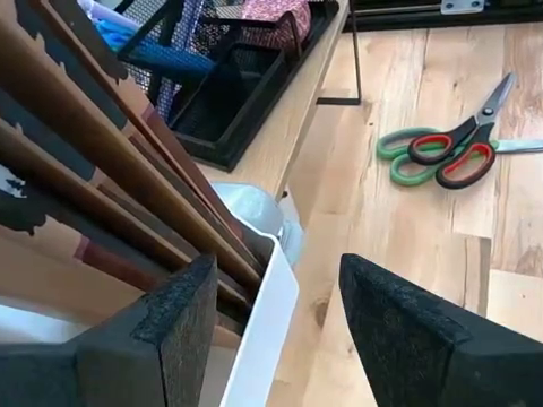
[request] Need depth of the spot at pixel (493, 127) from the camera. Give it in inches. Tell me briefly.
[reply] 16.6 in or so.
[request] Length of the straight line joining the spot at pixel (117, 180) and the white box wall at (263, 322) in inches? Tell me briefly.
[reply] About 4.2 in apart.
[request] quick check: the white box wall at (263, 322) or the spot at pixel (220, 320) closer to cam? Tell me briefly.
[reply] Should be the spot at pixel (220, 320).
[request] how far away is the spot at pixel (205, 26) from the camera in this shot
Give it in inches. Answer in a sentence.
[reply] I'd estimate 11.8 in.
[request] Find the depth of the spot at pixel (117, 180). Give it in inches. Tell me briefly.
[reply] 3.6 in.
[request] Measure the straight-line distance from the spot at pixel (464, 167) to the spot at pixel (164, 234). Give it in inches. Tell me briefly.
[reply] ~14.4 in
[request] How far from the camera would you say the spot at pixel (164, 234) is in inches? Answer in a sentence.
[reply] The spot at pixel (164, 234) sits about 4.2 in away.
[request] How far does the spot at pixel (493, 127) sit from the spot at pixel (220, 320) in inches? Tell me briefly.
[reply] 16.1 in
